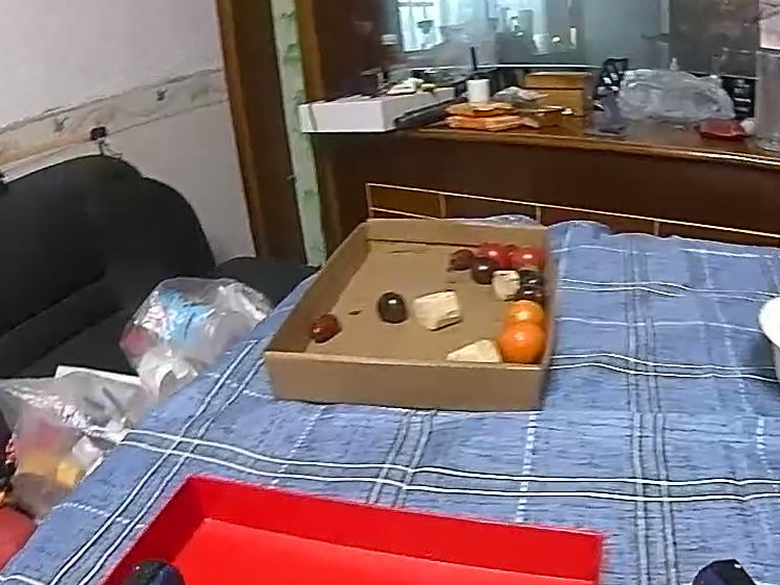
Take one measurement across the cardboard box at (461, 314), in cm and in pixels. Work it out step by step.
Physical size ≈ 21.9 cm
Edges: (293, 312), (554, 316)
Apparent size = √((554 - 293)² + (316 - 312)²) = 261 px
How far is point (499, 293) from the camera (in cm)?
58.9
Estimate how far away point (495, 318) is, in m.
0.56
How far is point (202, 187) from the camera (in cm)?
152.3
